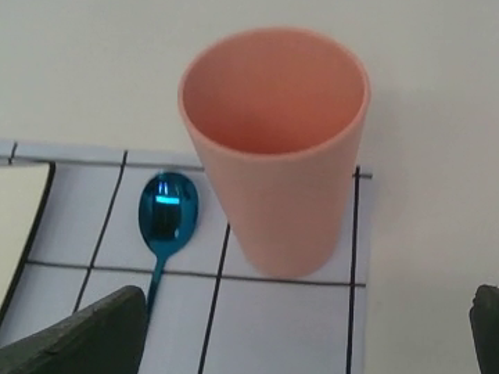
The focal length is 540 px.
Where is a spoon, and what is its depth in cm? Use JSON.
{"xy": [169, 202], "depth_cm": 33.9}
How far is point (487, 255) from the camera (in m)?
0.344
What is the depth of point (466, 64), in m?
0.442
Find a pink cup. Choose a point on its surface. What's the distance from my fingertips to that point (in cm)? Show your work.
Where the fingertips would meet: pixel (307, 295), depth ≈ 14.9 cm
Pink cup: pixel (272, 99), depth ≈ 29.0 cm
Ahead = object depth − fingertip depth = 29.0 − 14.9 = 14.1 cm
Right of the fingertips ≈ -2.1 cm
Down from the fingertips ≈ -8.9 cm
Total distance = √(ahead² + right² + down²) = √(14.1² + (-2.1)² + (-8.9)²) = 16.8 cm
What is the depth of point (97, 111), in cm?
41.6
